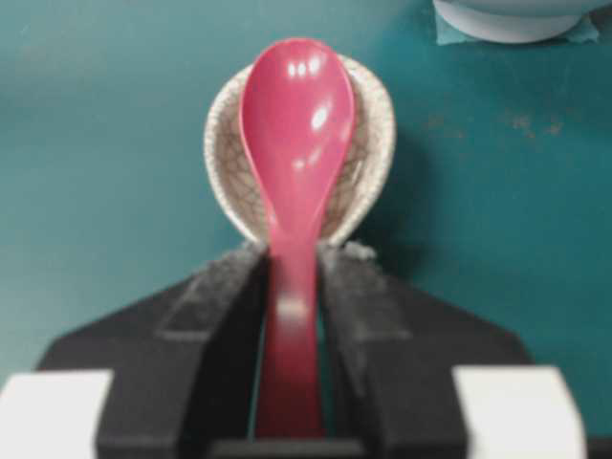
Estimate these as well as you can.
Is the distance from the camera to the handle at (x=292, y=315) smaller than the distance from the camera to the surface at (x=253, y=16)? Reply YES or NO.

YES.

